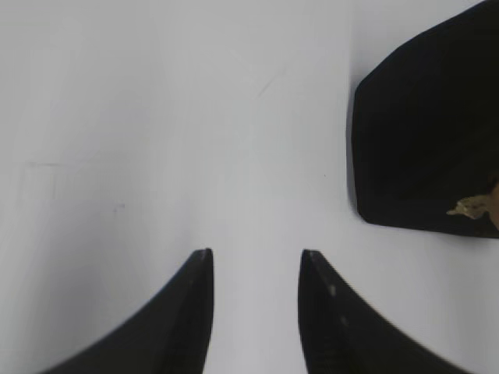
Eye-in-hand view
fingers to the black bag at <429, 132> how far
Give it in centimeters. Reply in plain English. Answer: Right now, the black bag at <429, 132> is 19.3 cm from the gripper tips.
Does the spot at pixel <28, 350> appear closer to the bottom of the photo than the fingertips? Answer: Yes.
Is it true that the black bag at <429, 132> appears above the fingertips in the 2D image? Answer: Yes.
